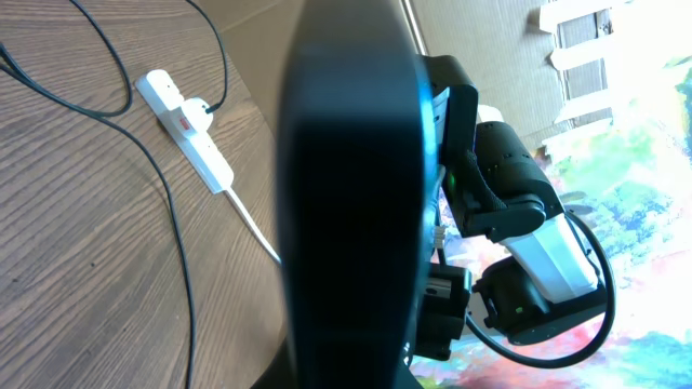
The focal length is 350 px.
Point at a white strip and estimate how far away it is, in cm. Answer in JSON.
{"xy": [587, 52], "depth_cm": 85.8}
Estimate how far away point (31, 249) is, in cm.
29.7
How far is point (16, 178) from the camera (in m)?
0.31
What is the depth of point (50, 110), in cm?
35.6
